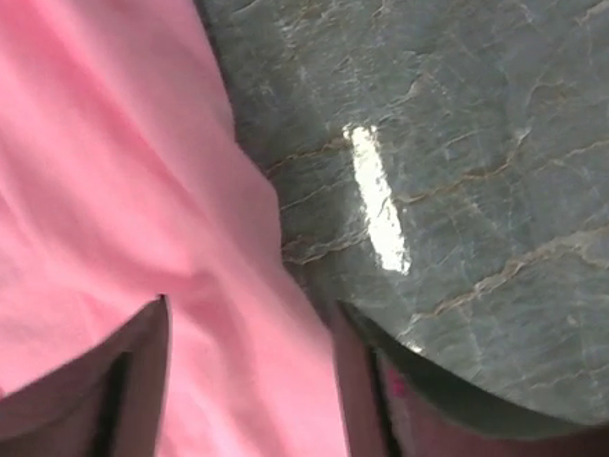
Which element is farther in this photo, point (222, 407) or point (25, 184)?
point (222, 407)

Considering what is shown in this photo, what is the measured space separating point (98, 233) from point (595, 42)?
0.536ft

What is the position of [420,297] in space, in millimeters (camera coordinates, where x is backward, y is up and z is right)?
(-189, -24, 39)

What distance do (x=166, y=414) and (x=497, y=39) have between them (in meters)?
0.162

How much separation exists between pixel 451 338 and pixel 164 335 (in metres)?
0.106

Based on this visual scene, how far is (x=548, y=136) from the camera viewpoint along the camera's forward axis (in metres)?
0.179

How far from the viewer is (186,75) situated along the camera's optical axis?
15.8cm

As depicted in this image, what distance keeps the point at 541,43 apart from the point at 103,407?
162mm

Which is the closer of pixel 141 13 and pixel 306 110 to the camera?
pixel 141 13

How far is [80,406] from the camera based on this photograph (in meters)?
0.076

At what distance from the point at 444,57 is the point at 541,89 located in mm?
32

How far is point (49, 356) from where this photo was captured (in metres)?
0.184

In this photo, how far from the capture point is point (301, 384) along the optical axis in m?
0.185

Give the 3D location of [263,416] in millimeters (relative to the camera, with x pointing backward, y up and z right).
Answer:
(-186, -65, -14)

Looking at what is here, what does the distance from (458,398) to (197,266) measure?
0.105 meters

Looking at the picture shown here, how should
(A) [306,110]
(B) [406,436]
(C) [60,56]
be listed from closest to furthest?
(B) [406,436] < (C) [60,56] < (A) [306,110]

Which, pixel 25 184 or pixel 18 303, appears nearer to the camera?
pixel 25 184

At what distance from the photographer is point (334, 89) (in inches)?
6.79

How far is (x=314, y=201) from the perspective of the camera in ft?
0.591

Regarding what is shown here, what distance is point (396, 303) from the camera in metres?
0.189

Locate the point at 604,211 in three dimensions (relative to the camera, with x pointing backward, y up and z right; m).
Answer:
(-0.185, 0.006, 0.098)

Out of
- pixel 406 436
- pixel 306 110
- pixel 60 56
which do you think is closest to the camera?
pixel 406 436

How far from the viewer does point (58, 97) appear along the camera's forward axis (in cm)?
15.3
